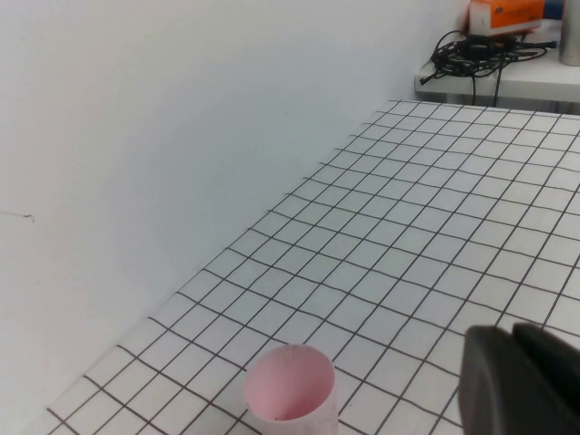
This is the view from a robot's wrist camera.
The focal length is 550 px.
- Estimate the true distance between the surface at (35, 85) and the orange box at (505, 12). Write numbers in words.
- Thirty-six inches
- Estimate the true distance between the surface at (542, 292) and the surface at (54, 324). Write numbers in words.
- Twenty inches
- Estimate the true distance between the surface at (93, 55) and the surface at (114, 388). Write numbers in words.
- Fourteen inches
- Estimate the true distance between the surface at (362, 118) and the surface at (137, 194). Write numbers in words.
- Nineteen inches
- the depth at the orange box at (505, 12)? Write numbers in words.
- Forty-two inches
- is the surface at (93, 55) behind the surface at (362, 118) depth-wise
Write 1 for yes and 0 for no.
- 0
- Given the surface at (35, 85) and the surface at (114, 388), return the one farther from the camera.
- The surface at (114, 388)
